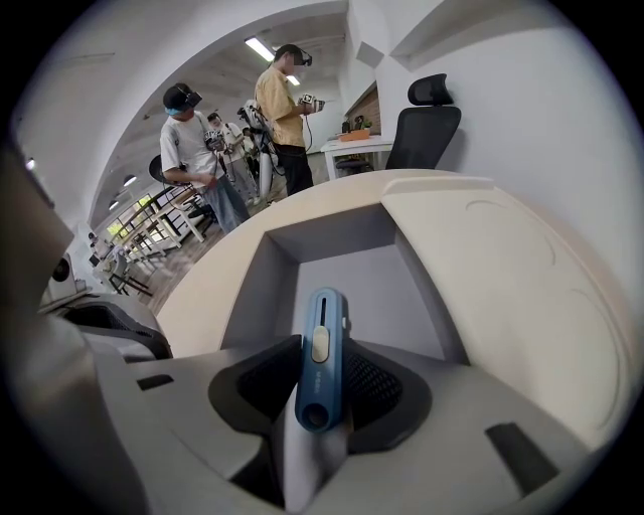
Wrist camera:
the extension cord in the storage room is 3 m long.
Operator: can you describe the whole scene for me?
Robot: it's a wide fisheye view of a bright room with white walls and an arch. up close, a gripper has a blue cutter between its dark fingers, above a grey box on a pale round-edged table. further back there's a black office chair by a white desk, and a few people standing around, some with headsets on.
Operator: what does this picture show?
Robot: a gripper holds a blue box cutter over an open grey box on a table, with people wearing headsets in the room behind.
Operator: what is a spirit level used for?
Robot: it's used to check whether a surface is perfectly horizontal or vertical.
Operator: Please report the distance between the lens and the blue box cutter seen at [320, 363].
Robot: Looks like 90 mm.
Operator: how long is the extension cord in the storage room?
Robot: 3 m
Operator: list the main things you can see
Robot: box cutter, gripper, grey box, table, office chair, desk, people
